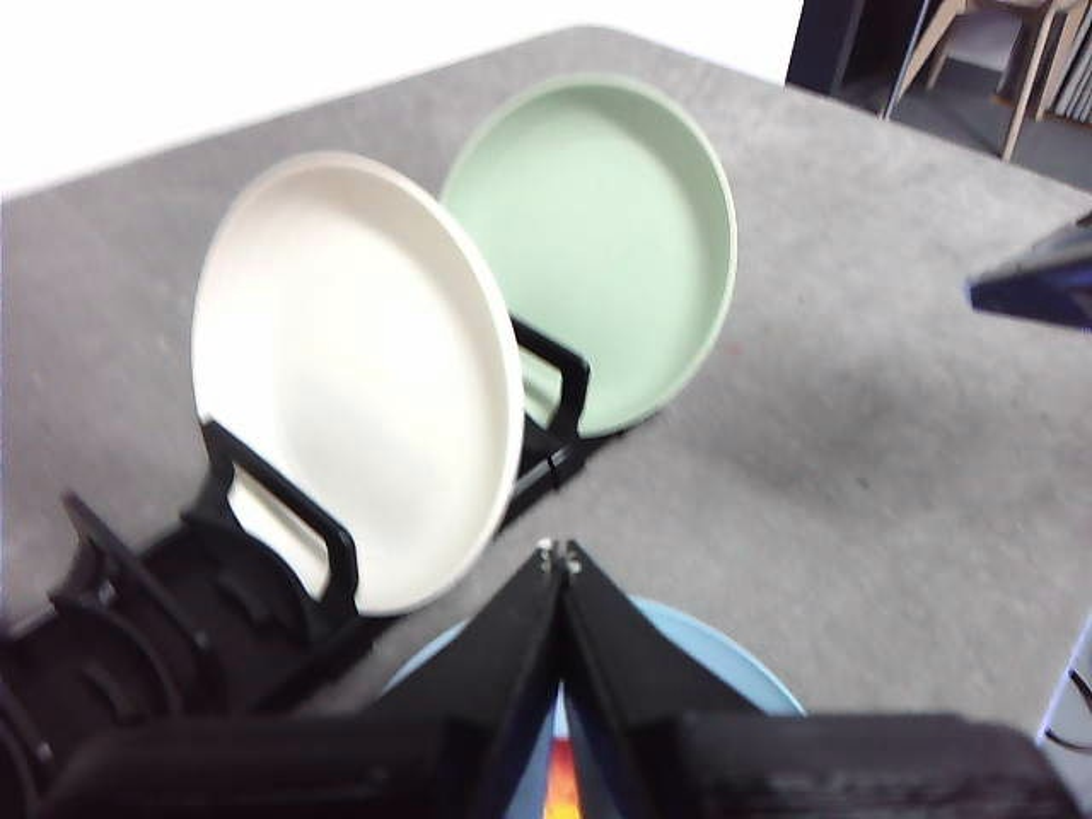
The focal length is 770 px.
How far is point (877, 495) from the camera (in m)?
0.447
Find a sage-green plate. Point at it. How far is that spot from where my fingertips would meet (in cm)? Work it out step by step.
Where the fingertips would meet: pixel (558, 566), depth ≈ 13.3 cm
Sage-green plate: pixel (589, 195), depth ≈ 44.8 cm
Ahead = object depth - fingertip depth = 44.8 - 13.3 = 31.5 cm
Right of the fingertips ≈ 1.8 cm
Down from the fingertips ≈ -15.2 cm
Total distance = √(ahead² + right² + down²) = √(31.5² + 1.8² + (-15.2)²) = 35.0 cm
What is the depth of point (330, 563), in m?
0.334
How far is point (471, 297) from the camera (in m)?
0.314
